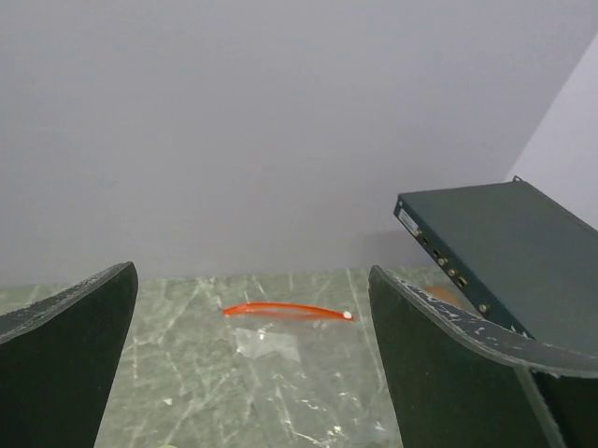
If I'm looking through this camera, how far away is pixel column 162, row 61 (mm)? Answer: Approx. 563 millimetres
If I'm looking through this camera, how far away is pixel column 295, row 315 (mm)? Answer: Approx. 816 millimetres
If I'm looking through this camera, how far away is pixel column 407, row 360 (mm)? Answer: Approx. 110 millimetres
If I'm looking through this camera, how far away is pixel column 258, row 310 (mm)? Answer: Approx. 801 millimetres
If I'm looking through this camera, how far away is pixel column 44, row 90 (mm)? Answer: Approx. 529 millimetres
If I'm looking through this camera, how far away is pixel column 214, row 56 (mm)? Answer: Approx. 586 millimetres
